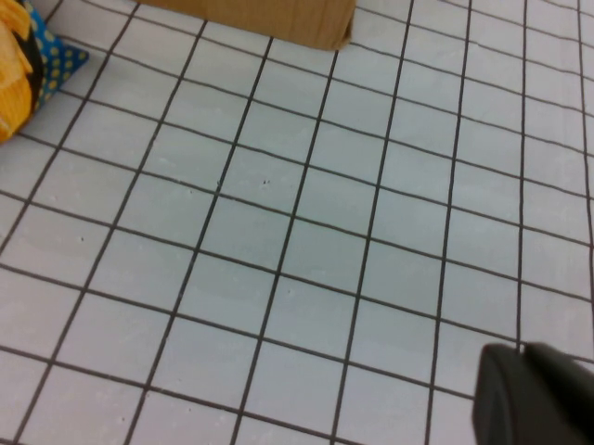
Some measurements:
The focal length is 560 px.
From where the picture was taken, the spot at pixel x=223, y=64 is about 0.39 m away.
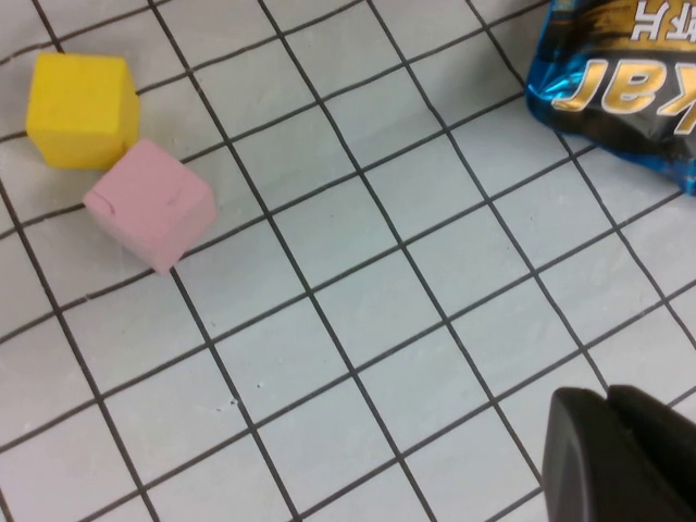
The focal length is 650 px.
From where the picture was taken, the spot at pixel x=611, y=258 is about 0.31 m away.
